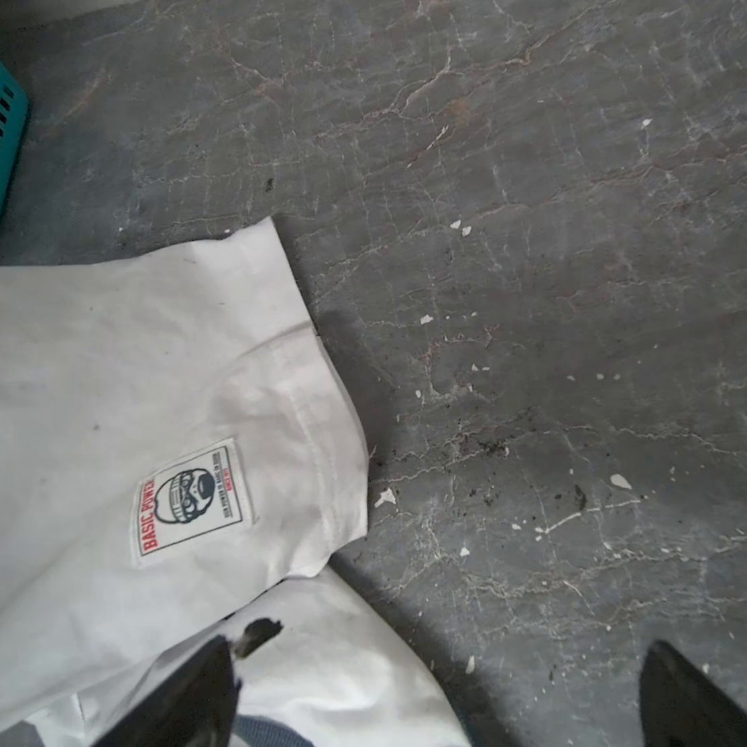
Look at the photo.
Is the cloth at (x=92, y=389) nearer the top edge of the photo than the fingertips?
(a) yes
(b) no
(a) yes
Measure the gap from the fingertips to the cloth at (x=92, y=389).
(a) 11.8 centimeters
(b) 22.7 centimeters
(b) 22.7 centimeters
